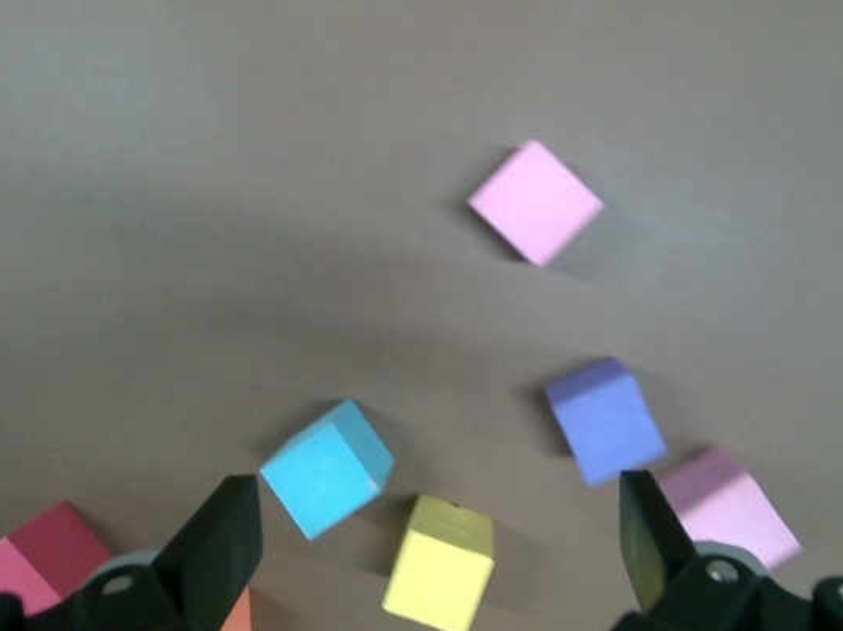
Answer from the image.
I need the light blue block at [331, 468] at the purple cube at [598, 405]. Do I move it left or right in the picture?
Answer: Right.
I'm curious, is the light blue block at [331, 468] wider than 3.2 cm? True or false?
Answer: True.
